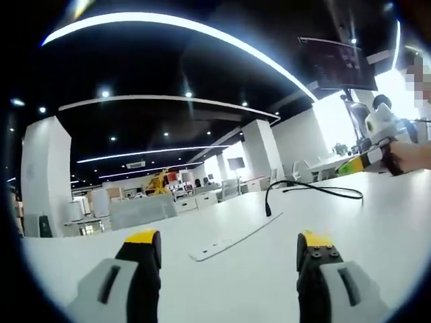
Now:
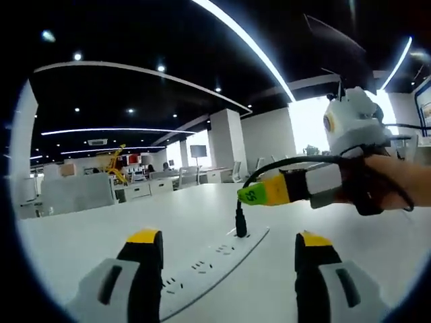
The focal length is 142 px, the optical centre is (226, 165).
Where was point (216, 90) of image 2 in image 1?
[243, 104]
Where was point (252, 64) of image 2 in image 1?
[270, 75]
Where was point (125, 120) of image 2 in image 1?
[160, 142]
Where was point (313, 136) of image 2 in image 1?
[340, 133]
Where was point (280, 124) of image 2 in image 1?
[308, 126]
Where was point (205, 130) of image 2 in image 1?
[239, 142]
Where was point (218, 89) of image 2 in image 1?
[244, 103]
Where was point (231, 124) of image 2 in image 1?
[263, 133]
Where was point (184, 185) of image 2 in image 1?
[227, 196]
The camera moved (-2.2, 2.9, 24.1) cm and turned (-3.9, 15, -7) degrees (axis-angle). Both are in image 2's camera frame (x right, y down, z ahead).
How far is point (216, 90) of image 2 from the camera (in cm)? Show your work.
Same point in image 1: (243, 104)
Lens distortion: too large to triangulate
Estimated depth ≈ 323.9 cm
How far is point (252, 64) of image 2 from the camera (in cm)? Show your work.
Same point in image 1: (270, 75)
Lens distortion: too large to triangulate
Estimated depth ≈ 248.8 cm
